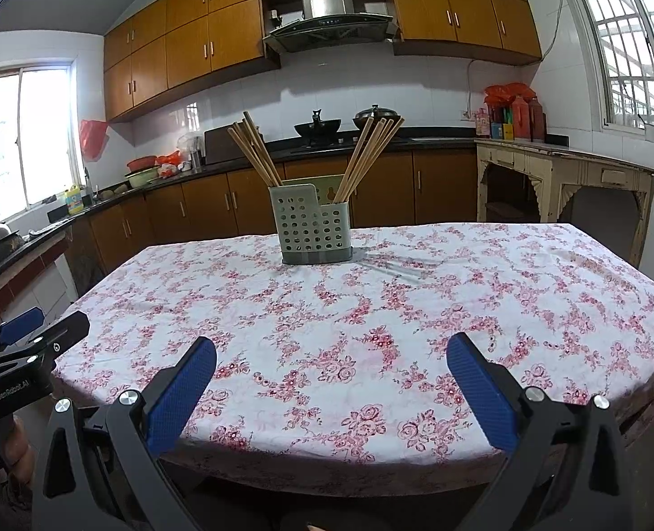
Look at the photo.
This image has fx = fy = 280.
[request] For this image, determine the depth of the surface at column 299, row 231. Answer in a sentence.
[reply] It's roughly 18.6 inches from the lens.
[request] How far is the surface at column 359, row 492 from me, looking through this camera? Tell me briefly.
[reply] 7.2 inches from the camera.
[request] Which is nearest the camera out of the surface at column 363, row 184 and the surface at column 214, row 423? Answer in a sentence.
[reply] The surface at column 214, row 423 is closer.
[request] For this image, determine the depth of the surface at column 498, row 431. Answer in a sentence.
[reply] The camera is 2.4 inches from the surface at column 498, row 431.
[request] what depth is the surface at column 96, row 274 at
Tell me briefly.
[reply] 53.5 inches, roughly.
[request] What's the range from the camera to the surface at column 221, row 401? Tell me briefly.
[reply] 9.4 inches, roughly.
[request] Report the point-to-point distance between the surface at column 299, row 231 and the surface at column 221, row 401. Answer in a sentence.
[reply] I get 12.2 inches.
